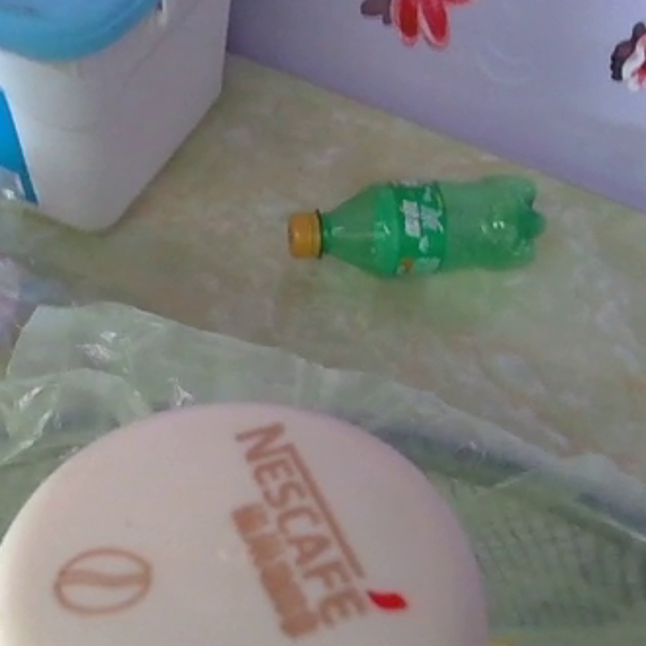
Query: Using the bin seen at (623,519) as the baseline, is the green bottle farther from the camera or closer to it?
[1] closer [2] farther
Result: [2]
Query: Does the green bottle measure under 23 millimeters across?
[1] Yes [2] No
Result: [2]
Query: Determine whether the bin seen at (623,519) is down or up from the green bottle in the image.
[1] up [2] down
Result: [2]
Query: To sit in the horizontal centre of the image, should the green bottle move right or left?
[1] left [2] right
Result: [1]
